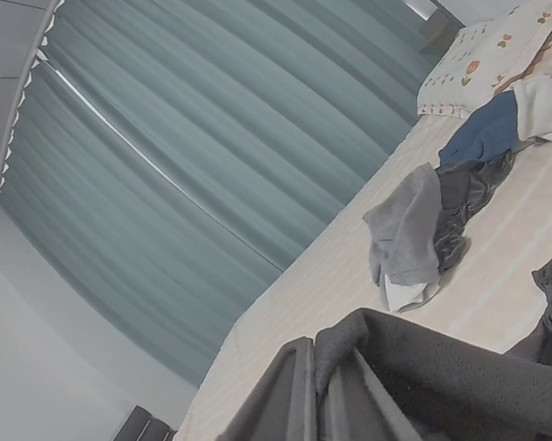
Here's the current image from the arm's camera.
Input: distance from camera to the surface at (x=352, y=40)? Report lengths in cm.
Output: 141.5 cm or so.
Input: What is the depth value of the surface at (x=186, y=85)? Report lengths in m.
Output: Roughly 1.696 m from the viewpoint.
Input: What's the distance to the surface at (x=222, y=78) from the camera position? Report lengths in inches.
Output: It's about 64.3 in away.
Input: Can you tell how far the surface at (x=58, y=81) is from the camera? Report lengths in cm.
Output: 188.9 cm from the camera.
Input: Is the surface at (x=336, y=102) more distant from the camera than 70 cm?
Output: Yep.
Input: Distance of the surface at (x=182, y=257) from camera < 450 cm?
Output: Yep.
